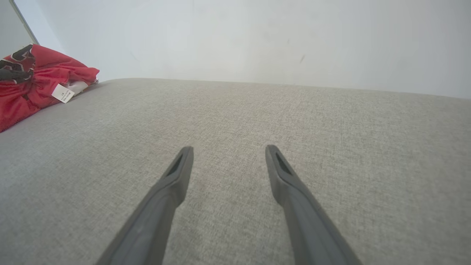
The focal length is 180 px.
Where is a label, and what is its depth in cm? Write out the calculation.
Pixel: (63, 93)
Opposite edges: (54, 89), (70, 98)
Span in pixels = √((70 − 54)² + (98 − 89)²) = 18 px
True span ≈ 3.3 cm
Distance = focal length × true span / span in pixels = 180 × 3.3 / 18 = 33.0 cm
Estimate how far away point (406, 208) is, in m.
0.089
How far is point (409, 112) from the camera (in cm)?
16.4
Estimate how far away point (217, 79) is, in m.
0.527
